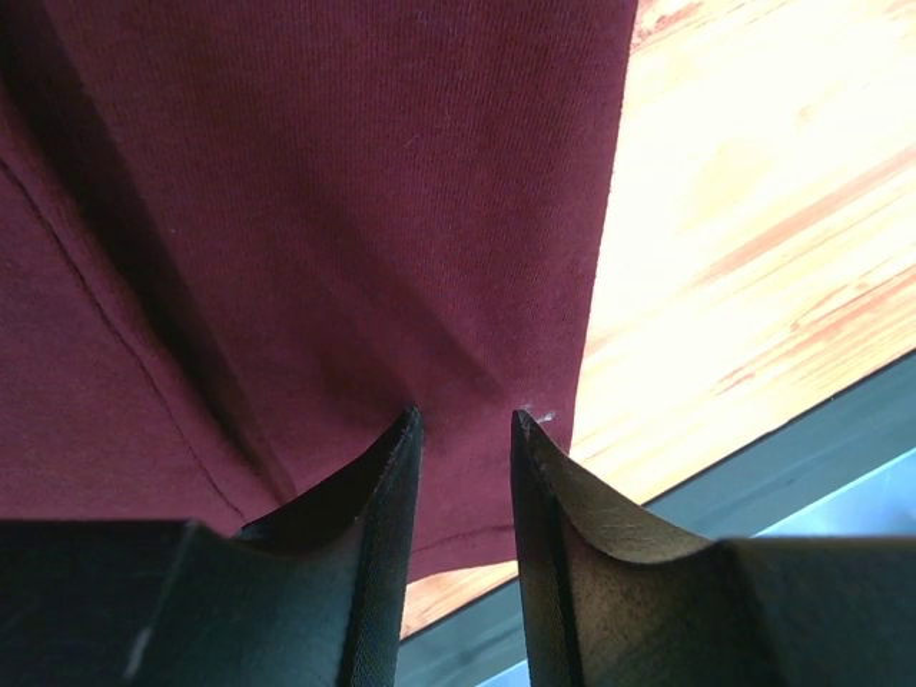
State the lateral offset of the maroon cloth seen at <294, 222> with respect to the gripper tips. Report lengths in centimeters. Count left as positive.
3.1
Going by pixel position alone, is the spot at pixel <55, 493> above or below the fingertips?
below
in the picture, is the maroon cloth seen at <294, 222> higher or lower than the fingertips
higher
